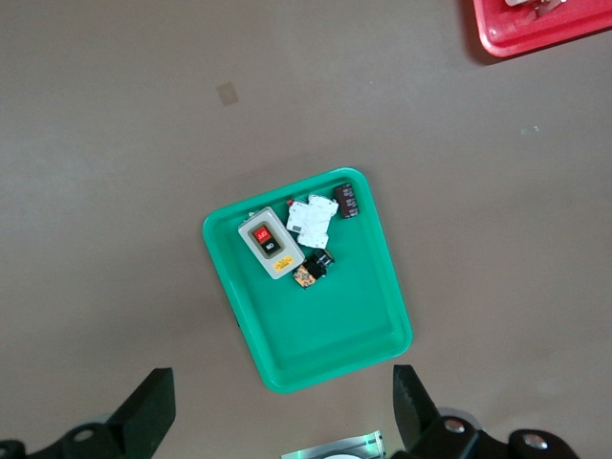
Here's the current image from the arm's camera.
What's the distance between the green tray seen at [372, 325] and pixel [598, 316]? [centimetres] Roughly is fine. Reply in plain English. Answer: As the crow flies, the green tray seen at [372, 325] to pixel [598, 316] is 41 centimetres.
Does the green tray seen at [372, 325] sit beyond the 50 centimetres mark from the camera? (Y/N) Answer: Y
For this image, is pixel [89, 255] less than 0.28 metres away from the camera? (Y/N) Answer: N
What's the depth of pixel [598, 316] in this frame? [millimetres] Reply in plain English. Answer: The camera sees pixel [598, 316] at a depth of 659 millimetres.
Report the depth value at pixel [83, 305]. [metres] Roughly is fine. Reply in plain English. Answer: The camera sees pixel [83, 305] at a depth of 0.59 metres.
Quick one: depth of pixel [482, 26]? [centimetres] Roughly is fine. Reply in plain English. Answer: The z-distance from the camera to pixel [482, 26] is 53 centimetres.
